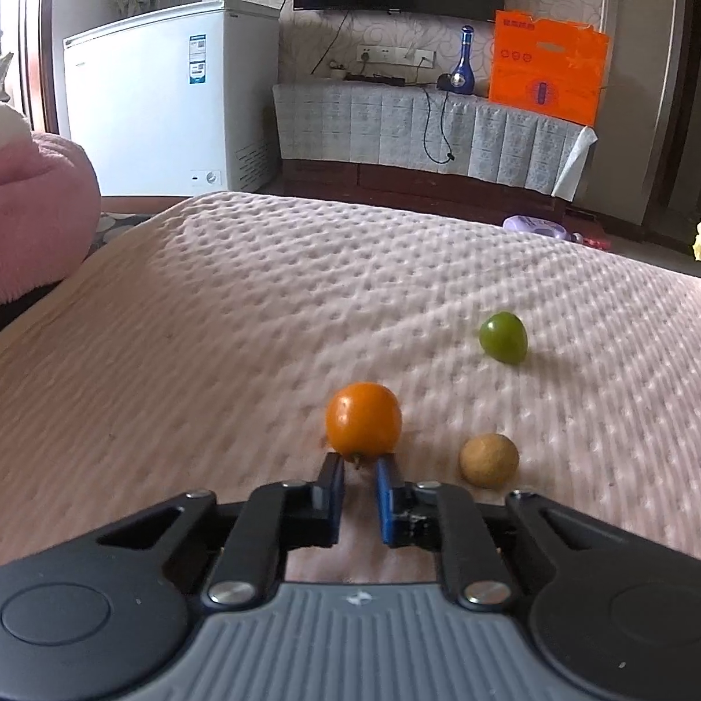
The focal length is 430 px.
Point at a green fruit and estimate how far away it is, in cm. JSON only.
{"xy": [505, 341], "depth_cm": 22.9}
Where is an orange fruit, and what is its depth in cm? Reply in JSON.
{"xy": [363, 414], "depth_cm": 16.5}
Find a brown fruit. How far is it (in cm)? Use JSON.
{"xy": [488, 458], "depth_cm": 16.2}
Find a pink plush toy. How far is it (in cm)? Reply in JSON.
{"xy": [6, 202], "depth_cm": 18.6}
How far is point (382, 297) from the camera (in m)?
0.28
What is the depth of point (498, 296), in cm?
29.2
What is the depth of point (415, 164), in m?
1.51
